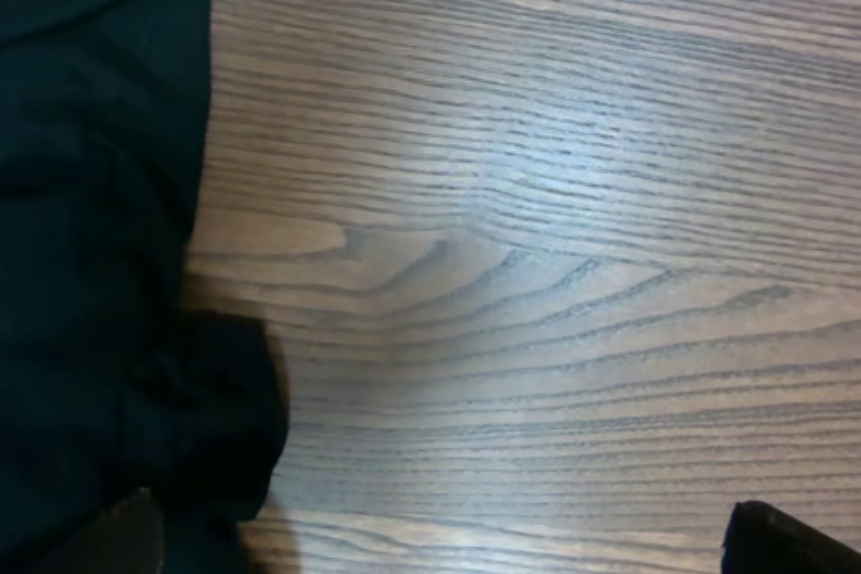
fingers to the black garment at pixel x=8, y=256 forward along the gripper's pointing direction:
4.5 inches
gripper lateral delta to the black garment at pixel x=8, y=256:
Left by 5.8 inches
